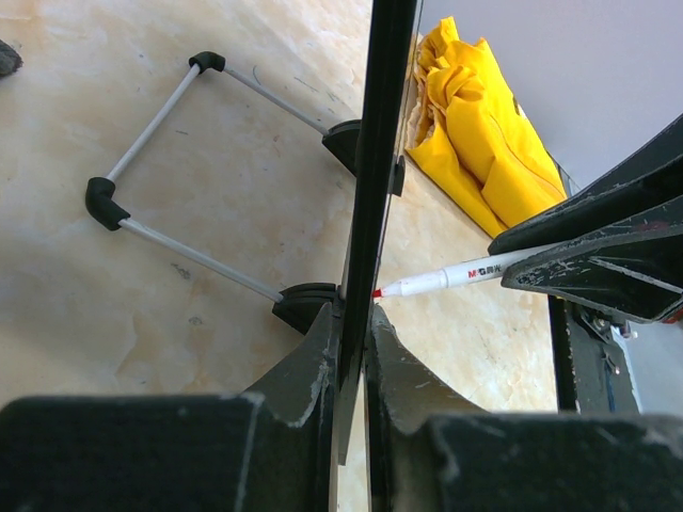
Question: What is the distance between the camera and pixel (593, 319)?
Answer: around 52.3 centimeters

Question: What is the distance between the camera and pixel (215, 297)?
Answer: around 22.5 centimeters

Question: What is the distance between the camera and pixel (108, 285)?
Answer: around 19.4 centimeters

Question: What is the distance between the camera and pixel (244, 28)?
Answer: around 36.3 centimeters

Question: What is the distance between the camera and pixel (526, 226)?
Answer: around 20.3 centimeters

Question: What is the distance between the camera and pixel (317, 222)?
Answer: around 30.4 centimeters

